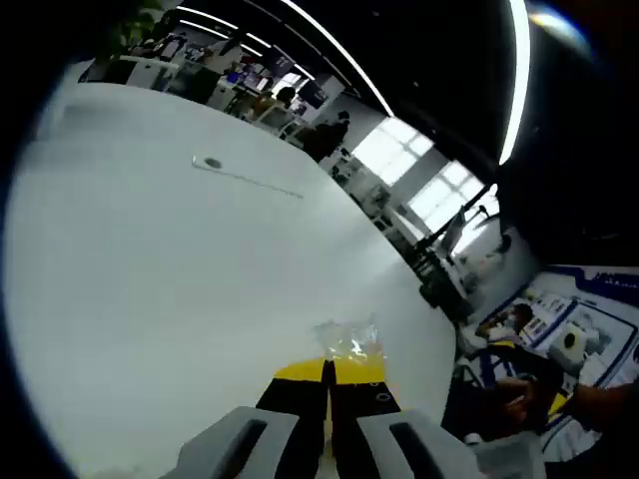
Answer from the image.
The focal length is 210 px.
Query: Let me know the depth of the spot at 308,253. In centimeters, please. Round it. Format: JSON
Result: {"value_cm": 36}
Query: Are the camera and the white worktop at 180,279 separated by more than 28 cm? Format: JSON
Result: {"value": false}
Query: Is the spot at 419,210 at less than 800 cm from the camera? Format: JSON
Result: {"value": true}
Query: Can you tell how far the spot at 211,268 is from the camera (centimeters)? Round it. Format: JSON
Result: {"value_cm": 20}
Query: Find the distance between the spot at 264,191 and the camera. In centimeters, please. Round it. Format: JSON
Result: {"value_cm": 41}
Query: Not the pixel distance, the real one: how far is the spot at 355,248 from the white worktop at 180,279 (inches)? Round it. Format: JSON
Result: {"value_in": 17}
